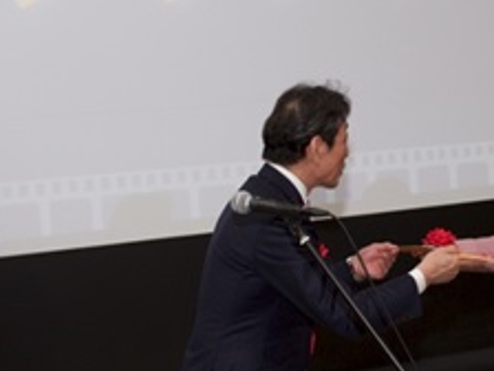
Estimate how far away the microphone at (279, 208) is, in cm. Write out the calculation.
Edge pixels: (233, 195), (331, 218)
Physical span across the line of sight ≈ 17.4 cm
Apparent span = √((331 - 233)² + (218 - 195)²) = 101 px
Focal length ≈ 1170 px
Depth = focal length × physical span / apparent span = 1170 × 17.4 / 101 = 201.6 cm
